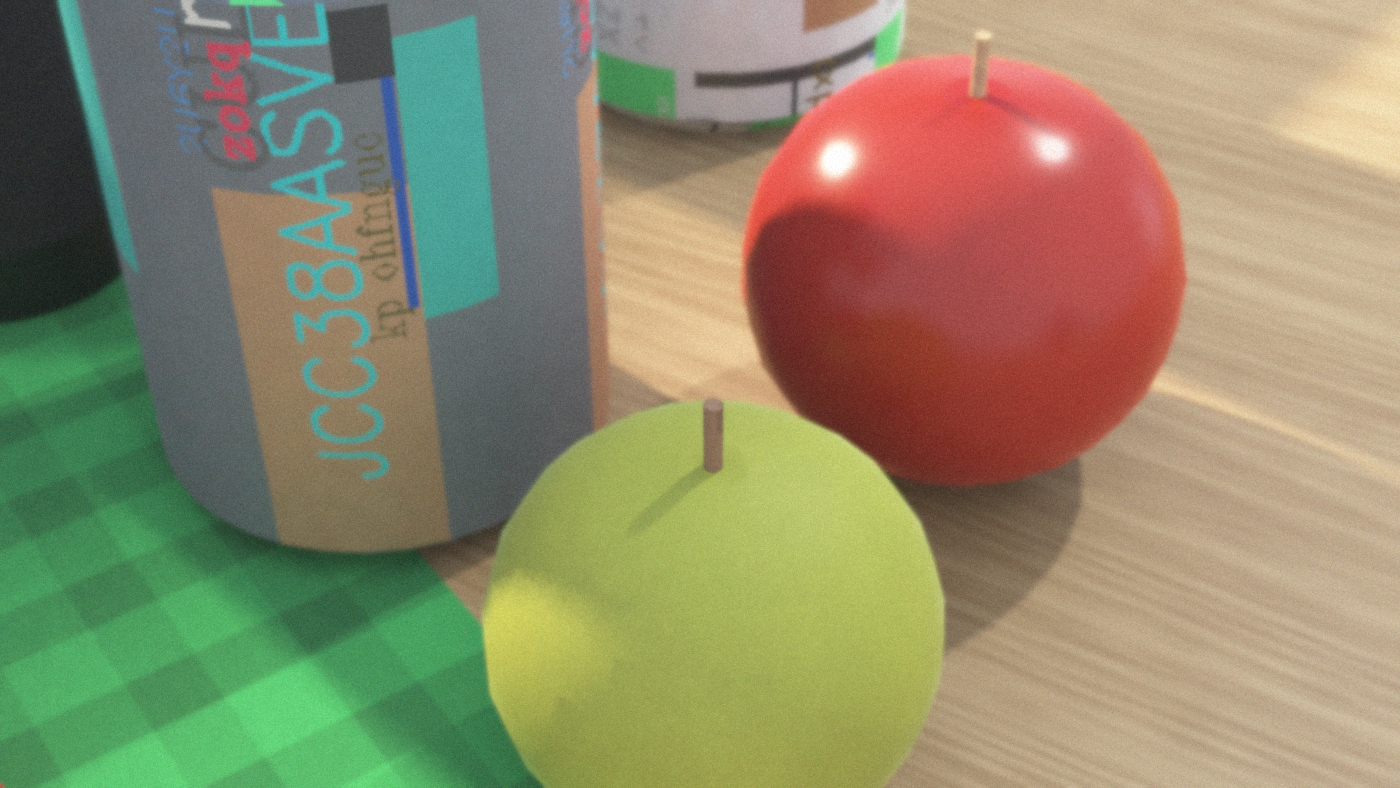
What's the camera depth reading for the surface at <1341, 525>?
12.6 inches
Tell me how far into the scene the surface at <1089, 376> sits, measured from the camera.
11.5 inches
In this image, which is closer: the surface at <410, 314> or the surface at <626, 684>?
the surface at <626, 684>
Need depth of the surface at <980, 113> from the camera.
11.5 inches
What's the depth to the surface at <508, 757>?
11.1 inches
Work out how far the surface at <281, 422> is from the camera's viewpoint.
11.4 inches
